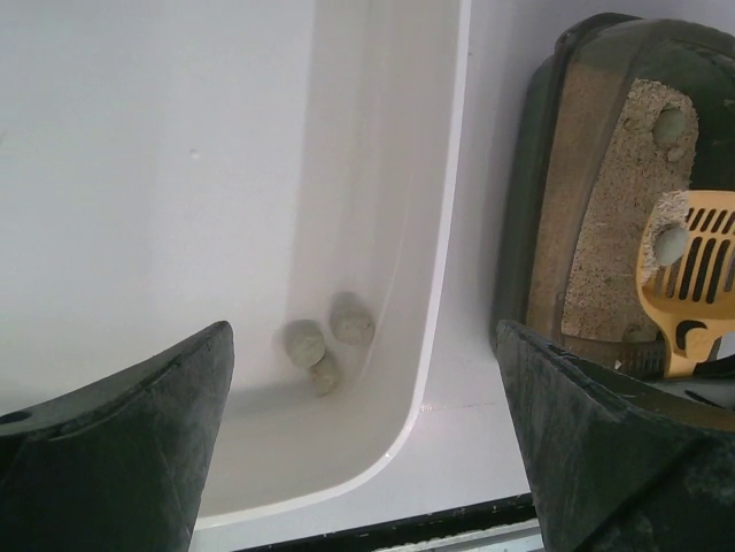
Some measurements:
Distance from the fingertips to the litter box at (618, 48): 325 mm.
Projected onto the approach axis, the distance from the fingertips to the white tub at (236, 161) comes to 201 mm.
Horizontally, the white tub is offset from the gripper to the left.
